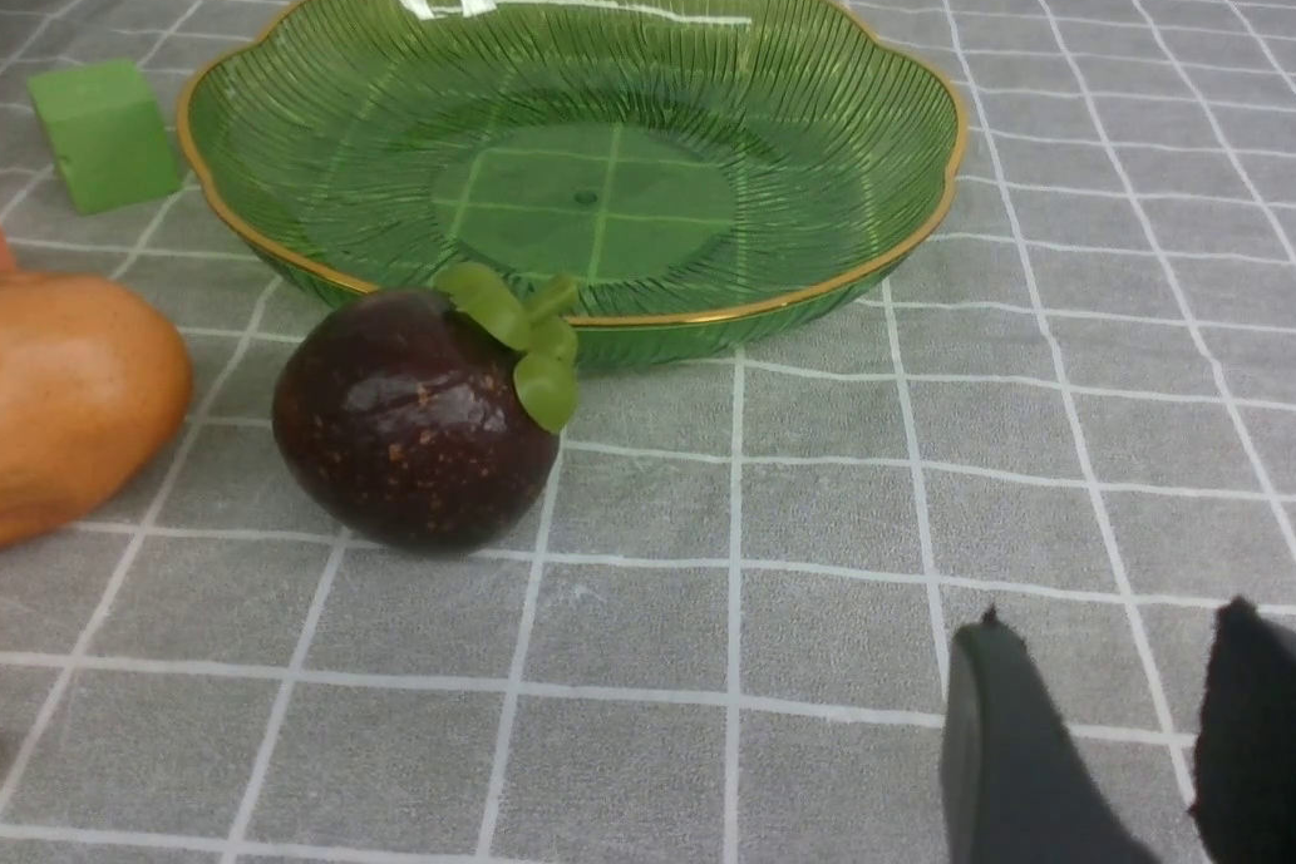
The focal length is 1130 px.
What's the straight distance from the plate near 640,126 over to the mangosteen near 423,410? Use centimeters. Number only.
23.4
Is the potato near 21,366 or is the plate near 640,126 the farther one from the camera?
plate
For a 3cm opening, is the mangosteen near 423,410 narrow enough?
No
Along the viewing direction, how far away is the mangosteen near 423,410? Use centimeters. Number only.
24.4
